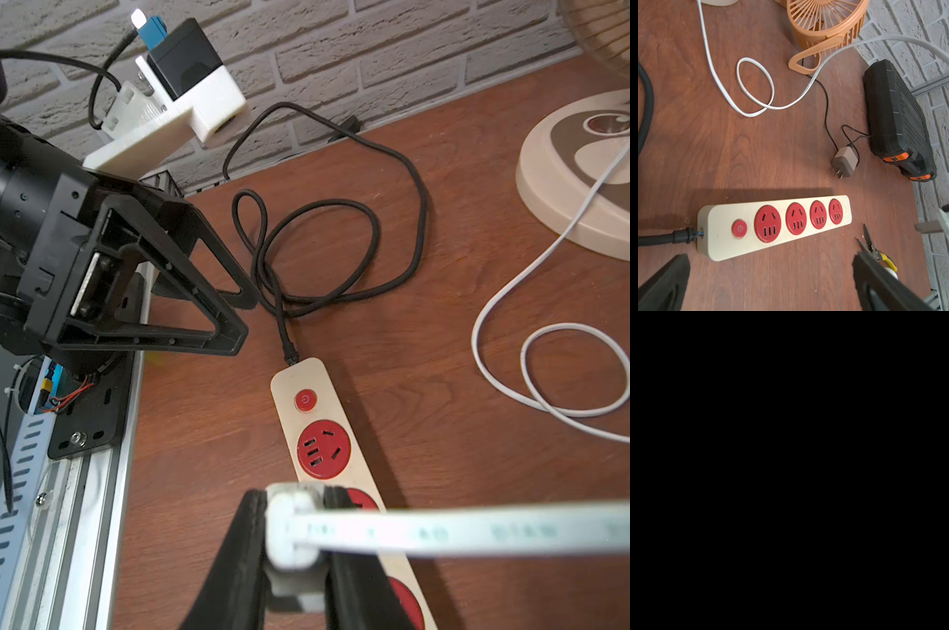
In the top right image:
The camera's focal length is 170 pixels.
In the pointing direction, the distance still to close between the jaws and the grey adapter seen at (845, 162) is 9 inches.
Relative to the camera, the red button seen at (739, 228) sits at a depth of 6 inches.
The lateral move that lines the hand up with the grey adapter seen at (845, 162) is 5 inches to the right.
